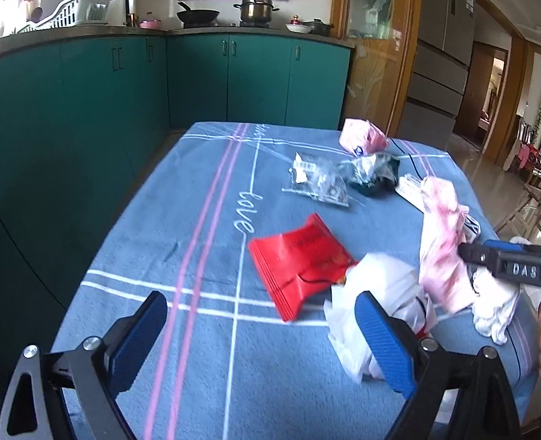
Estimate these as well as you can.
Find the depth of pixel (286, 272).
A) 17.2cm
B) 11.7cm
A
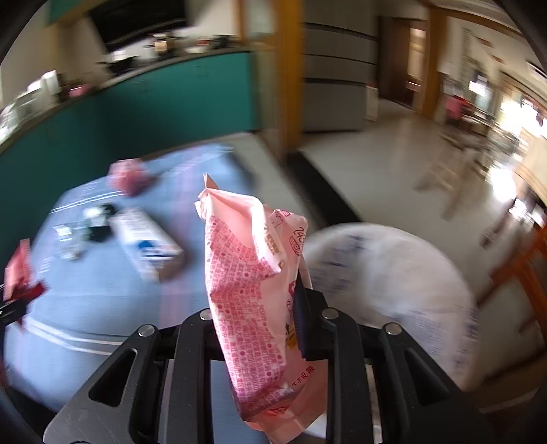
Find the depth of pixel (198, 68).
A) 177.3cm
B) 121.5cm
B
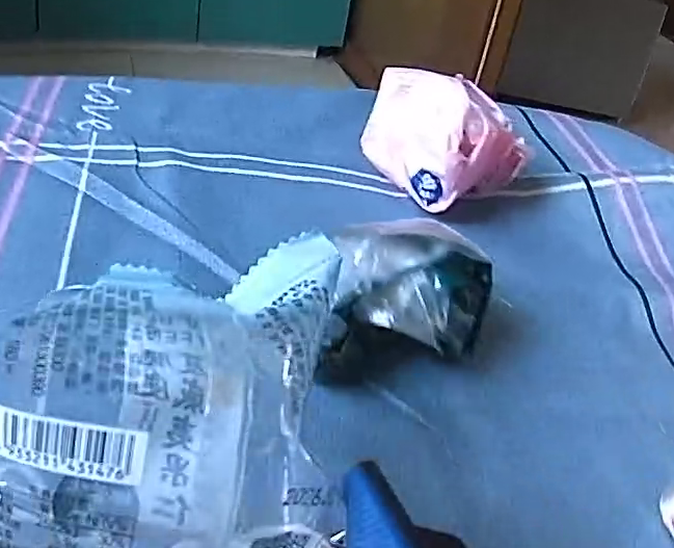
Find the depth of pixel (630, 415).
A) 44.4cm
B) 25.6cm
B
